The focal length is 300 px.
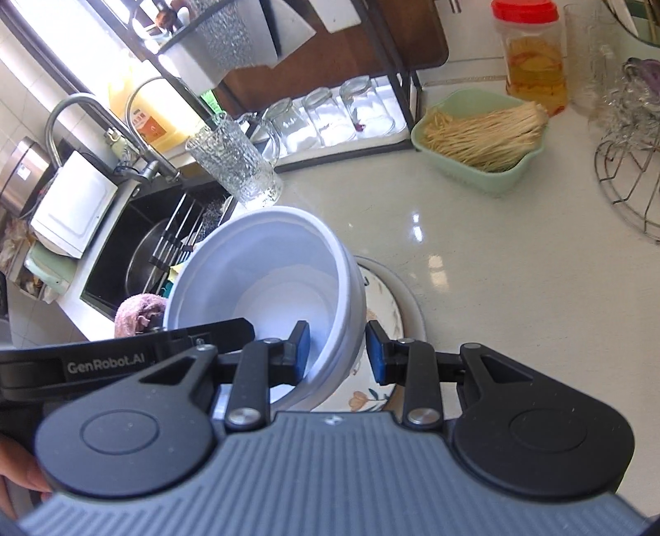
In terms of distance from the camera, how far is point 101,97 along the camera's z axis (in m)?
0.606

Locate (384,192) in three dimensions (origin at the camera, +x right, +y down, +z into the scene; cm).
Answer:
(6.4, -7.7, 38.2)

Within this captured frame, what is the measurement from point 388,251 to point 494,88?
13.37 inches

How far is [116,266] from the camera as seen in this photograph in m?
0.868

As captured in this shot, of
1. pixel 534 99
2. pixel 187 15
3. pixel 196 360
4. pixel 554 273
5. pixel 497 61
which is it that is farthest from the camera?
pixel 497 61

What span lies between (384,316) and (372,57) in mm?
352

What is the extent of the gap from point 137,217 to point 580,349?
3.982 feet

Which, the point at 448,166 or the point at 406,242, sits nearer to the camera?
the point at 448,166

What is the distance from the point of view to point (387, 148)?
41.1 cm

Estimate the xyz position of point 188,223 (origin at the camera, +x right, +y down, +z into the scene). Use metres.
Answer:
(-0.368, -0.073, 0.705)

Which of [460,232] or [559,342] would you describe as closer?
[559,342]

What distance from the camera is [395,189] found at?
1.234ft

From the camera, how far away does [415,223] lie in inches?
13.33

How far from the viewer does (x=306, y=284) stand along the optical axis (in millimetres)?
167

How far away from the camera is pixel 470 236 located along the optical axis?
0.300 metres

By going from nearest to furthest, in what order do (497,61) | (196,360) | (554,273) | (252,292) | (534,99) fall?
(196,360)
(252,292)
(554,273)
(534,99)
(497,61)

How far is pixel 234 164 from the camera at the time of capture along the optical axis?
40.1 cm

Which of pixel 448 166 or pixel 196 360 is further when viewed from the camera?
pixel 448 166

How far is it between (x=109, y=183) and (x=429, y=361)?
50.43 inches

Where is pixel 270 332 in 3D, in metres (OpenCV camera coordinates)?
(-0.035, 0.044, 0.163)

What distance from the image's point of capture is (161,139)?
723 mm

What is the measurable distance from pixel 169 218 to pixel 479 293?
960 millimetres

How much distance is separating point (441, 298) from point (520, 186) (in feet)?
0.539
